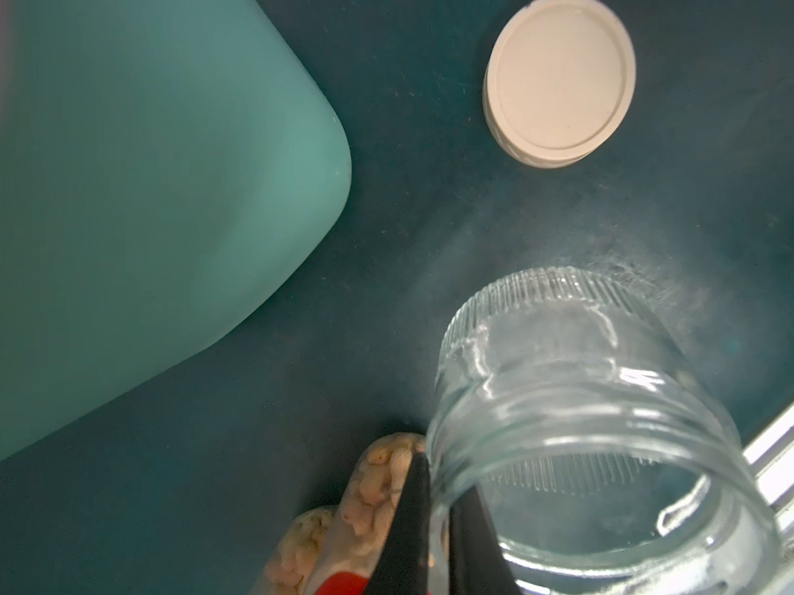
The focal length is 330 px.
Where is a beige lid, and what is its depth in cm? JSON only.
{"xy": [560, 73], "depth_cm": 18.0}
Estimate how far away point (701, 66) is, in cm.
19.2
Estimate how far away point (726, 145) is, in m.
0.20
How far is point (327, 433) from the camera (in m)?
0.23
